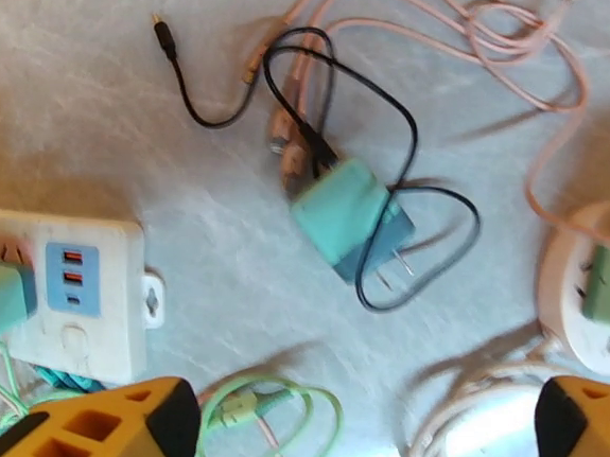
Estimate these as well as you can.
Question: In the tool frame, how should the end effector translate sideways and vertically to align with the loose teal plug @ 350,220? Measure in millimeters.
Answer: Left 6 mm, down 22 mm.

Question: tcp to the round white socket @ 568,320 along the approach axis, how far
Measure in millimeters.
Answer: 89 mm.

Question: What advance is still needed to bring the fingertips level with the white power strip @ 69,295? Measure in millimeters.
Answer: 70 mm.

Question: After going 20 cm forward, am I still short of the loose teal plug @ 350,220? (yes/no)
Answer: No.

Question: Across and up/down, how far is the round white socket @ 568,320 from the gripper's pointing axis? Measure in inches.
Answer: Right 4.2 in, down 2.9 in.

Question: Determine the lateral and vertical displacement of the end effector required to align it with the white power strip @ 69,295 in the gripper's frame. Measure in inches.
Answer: Left 5.5 in, down 1.7 in.

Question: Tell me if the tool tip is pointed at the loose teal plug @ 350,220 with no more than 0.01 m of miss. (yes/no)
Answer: No.

